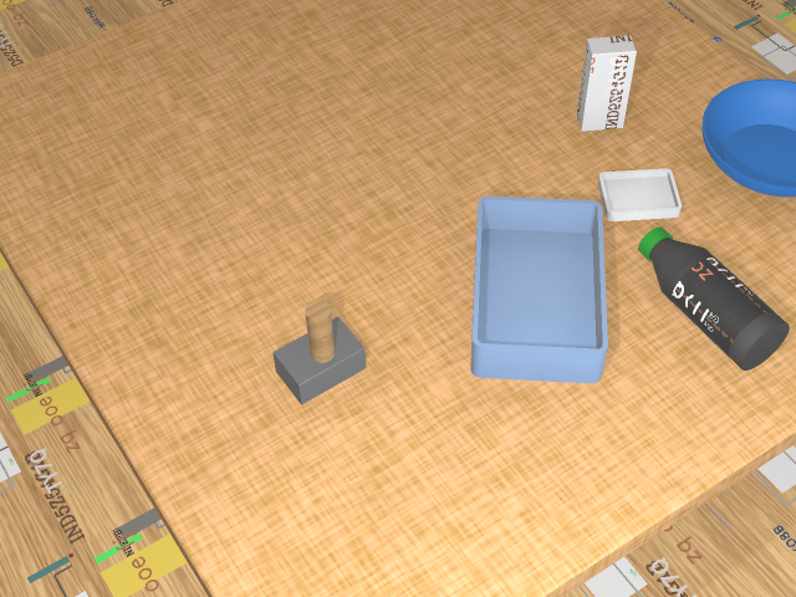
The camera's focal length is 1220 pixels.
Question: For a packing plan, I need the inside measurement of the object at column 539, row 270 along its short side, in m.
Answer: 0.104

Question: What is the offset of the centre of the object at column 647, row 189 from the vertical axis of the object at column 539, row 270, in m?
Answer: 0.166

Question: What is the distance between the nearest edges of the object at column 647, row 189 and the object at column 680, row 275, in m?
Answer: 0.043

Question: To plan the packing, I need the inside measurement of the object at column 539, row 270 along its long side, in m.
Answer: 0.164

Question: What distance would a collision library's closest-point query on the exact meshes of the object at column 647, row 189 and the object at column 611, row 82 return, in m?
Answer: 0.069

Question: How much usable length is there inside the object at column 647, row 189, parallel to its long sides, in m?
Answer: 0.065

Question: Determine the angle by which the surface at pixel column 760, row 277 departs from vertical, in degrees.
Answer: 90

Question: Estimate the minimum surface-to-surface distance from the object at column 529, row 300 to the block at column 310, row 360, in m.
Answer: 0.091

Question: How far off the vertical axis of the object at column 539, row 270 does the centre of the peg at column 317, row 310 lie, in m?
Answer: 0.203

